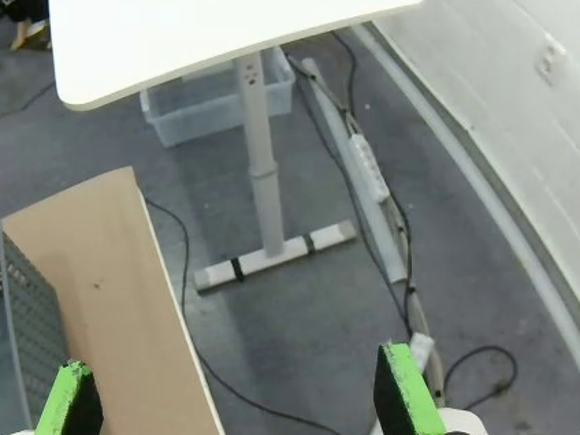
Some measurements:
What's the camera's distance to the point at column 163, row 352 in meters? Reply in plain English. Looks like 0.46 m.
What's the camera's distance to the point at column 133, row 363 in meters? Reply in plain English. Looks like 0.45 m.
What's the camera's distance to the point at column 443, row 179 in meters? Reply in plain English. Looks like 1.65 m.
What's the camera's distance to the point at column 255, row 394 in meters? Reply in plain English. Looks like 1.25 m.
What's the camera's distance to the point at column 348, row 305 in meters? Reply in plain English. Looks like 1.39 m.
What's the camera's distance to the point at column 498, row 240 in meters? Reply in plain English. Looks like 1.50 m.
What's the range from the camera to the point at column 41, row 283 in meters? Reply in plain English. It's roughly 0.46 m from the lens.
